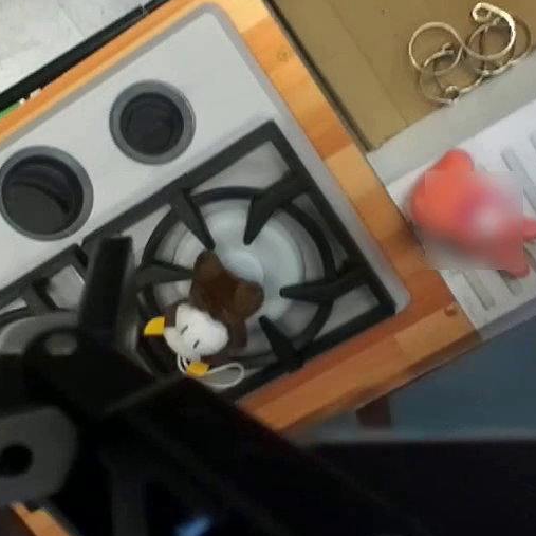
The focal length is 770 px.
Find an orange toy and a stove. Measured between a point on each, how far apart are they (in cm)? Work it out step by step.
Orange toy: at (467, 213), depth ≈ 43.3 cm
Stove: at (166, 158), depth ≈ 44.4 cm
Gap across the image ≈ 17.2 cm
Depth gap = 44.4 - 43.3 = 1.1 cm
Total distance = sqrt(gap across the image^2 + depth gap^2) = sqrt(17.2^2 + 1.1^2) = 17.2 cm
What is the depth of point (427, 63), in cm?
52.4
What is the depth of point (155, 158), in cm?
44.4
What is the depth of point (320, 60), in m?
0.53
